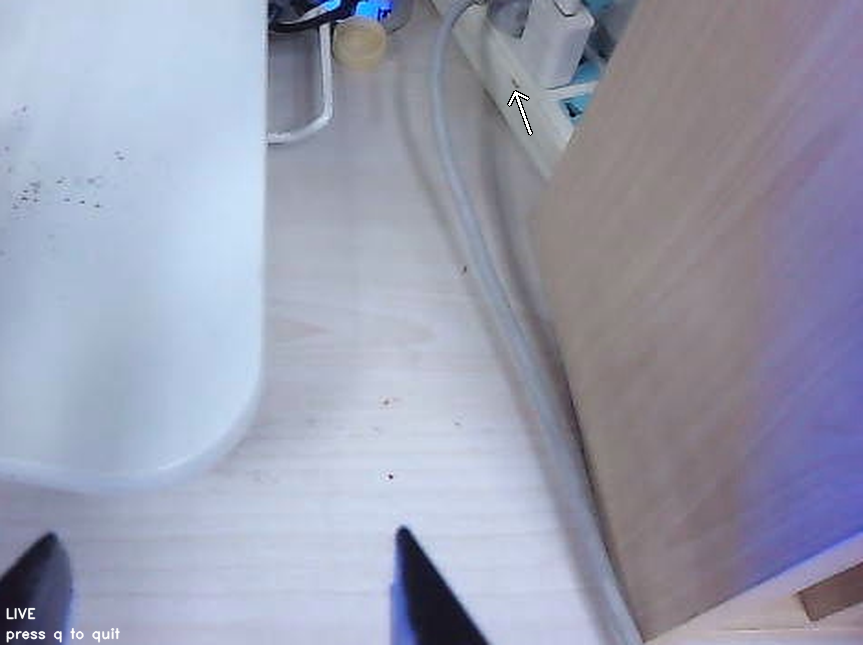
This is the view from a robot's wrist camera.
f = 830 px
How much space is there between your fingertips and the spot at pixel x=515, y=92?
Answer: around 395 mm
